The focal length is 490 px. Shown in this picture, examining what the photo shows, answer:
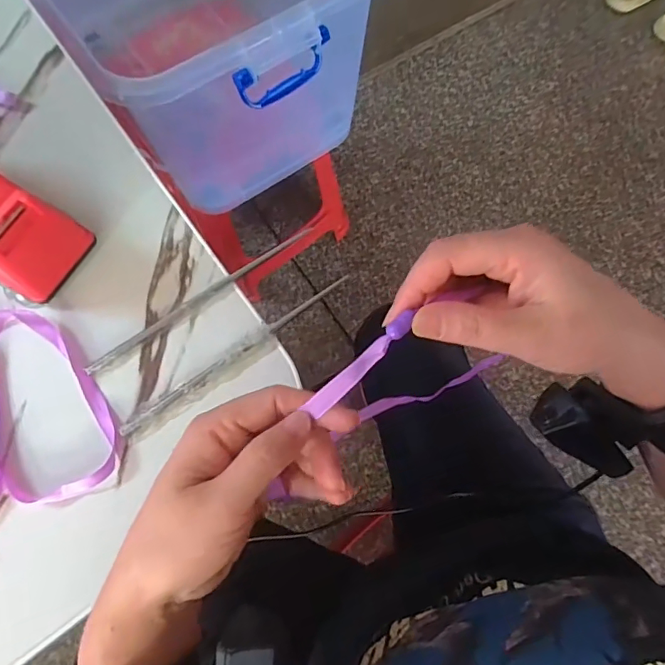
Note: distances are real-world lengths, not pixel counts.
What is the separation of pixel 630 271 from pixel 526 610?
3.558 ft

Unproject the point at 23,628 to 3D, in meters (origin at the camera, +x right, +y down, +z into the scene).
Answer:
(-0.185, 0.178, 0.309)

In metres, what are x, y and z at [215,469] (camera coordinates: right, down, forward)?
(-0.053, 0.063, 0.231)

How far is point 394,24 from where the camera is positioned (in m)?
1.252

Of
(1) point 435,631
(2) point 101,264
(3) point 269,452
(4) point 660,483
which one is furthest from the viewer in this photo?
(2) point 101,264

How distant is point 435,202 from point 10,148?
36.04 inches

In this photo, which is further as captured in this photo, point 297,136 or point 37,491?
point 297,136

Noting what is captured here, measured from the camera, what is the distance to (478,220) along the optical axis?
3.720ft

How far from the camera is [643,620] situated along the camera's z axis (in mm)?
195

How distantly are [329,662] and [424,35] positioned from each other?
4.539 feet

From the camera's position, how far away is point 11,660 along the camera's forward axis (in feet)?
1.002

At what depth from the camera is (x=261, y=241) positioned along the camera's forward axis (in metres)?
1.152

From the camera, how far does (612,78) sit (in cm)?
119.7

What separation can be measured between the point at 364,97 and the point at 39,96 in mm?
963

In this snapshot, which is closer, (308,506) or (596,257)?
(308,506)

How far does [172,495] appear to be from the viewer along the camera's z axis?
0.733ft

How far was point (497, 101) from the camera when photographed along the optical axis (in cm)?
120.5

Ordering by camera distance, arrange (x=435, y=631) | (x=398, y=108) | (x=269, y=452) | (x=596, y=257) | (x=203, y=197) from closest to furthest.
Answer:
1. (x=269, y=452)
2. (x=435, y=631)
3. (x=203, y=197)
4. (x=596, y=257)
5. (x=398, y=108)

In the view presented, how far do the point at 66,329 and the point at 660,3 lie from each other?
1.603m

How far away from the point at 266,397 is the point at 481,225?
1.009 metres

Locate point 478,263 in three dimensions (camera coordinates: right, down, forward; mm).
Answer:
(66, -31, 220)

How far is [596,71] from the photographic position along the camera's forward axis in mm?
1208

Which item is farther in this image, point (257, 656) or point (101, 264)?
point (101, 264)
